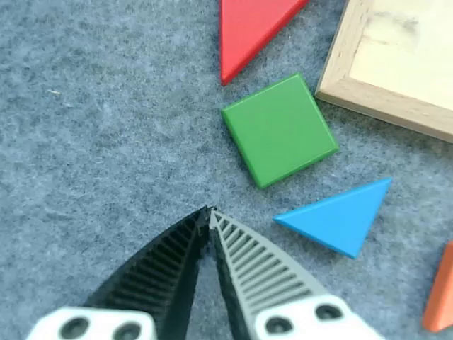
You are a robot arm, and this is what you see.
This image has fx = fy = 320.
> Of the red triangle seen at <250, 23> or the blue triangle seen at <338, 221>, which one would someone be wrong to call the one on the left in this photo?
the blue triangle
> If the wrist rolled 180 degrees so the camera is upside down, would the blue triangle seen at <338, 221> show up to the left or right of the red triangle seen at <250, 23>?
left
